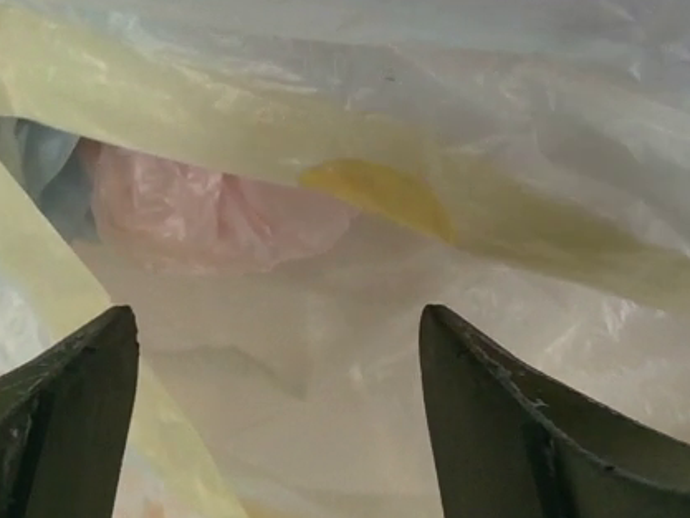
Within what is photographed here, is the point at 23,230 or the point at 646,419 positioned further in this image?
the point at 646,419

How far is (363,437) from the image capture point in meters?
0.290

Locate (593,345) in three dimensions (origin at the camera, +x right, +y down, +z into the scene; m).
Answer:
(0.086, 0.029, 0.256)

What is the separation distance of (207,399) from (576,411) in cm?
23.4

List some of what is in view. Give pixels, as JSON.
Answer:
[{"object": "whitish-yellow sack", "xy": [586, 232]}, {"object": "pale pink trash bag", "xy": [197, 211]}]

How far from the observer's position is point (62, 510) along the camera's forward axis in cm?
9.8

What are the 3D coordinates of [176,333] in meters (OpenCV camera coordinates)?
(-0.074, 0.032, 0.308)

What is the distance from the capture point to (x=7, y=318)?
0.167m

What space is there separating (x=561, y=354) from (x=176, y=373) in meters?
0.158

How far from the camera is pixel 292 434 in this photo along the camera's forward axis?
0.300 metres

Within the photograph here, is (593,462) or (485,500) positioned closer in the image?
(593,462)

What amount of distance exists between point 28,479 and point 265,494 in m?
0.222

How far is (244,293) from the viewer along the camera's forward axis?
30.4 cm

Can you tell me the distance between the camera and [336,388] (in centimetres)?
29.4

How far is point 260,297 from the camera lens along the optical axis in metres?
0.303

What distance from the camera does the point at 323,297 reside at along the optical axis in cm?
29.4
